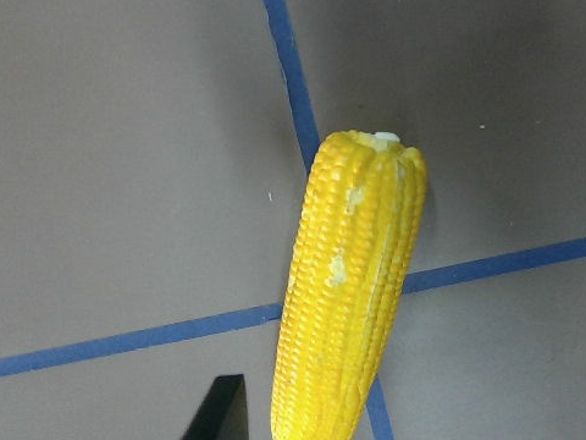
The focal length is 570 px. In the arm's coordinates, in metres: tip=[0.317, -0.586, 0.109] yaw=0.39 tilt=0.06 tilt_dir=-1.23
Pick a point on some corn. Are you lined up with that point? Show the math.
Corn: pixel (365, 190)
Going straight down, the gripper lands at: (401, 281)
Offset right in the picture ≈ -0.014 m
Offset up in the picture ≈ 0.042 m
Picture right, in the arm's axes = (cos(yaw), sin(yaw)) = (cos(0.39), sin(0.39)) = (0.925, 0.380)
Picture up, in the arm's axes = (-sin(yaw), cos(yaw)) = (-0.380, 0.925)
Move = offset right · picture right + offset up · picture up = -0.014 · (0.925, 0.380) + 0.042 · (-0.380, 0.925) = (-0.029, 0.034) m
New position = tip + move = (0.317, -0.586) + (-0.029, 0.034) = (0.288, -0.552) m
Distance to move = √((-0.029)² + 0.034²) = 0.045 m
Lined up (within 0.02 m)? 0.045 ≥ 0.02, so no
